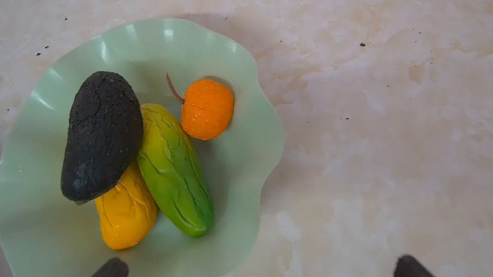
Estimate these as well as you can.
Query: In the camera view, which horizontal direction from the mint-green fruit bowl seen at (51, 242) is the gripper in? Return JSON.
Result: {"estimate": "right"}
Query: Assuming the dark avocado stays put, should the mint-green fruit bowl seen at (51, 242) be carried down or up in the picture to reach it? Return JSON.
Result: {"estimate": "up"}
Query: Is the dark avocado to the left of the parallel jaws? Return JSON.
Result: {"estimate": true}
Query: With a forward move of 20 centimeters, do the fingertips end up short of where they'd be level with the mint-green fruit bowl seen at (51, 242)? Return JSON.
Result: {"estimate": false}
